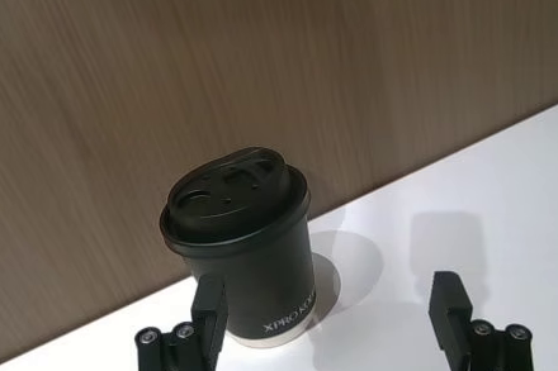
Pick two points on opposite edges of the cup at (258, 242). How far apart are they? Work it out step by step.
True span ≈ 11.5 cm
Edges: (203, 165), (310, 314)
Apparent span = sqrt((310 - 203)^2 + (314 - 165)^2) = 183 px
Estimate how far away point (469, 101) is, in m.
0.468
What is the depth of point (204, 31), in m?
0.336
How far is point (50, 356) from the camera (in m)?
0.354
